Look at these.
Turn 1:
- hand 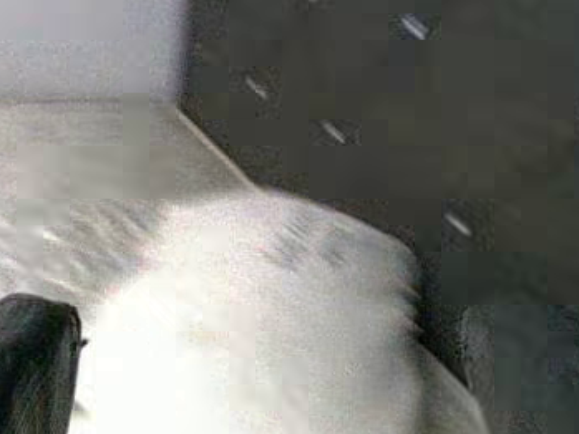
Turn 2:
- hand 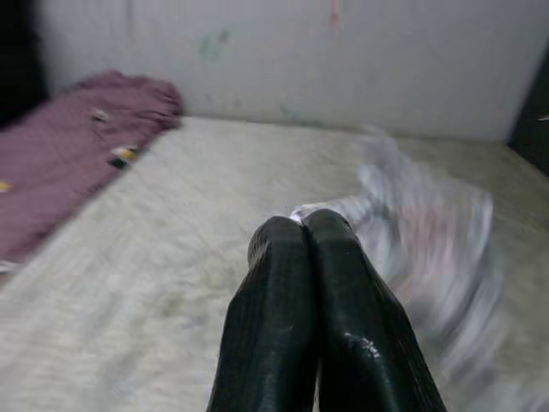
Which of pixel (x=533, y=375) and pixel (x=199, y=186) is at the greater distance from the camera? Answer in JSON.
{"answer": "pixel (x=199, y=186)"}
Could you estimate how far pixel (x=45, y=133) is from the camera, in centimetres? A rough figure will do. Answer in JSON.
{"answer_cm": 105}
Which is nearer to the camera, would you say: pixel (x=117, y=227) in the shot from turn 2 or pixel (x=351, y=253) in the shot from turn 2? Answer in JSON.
{"answer": "pixel (x=351, y=253) in the shot from turn 2"}
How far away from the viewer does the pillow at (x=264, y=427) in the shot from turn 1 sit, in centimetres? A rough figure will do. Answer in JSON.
{"answer_cm": 46}
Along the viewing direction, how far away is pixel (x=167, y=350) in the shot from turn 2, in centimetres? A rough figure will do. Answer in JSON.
{"answer_cm": 52}
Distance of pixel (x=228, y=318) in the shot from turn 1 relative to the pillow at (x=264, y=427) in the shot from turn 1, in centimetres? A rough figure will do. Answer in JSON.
{"answer_cm": 12}
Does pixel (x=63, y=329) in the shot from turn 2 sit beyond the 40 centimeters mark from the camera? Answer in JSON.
{"answer": true}
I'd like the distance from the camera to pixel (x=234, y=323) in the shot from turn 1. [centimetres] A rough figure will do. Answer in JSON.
{"answer_cm": 55}
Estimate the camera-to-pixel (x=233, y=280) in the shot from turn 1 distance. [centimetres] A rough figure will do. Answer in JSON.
{"answer_cm": 60}
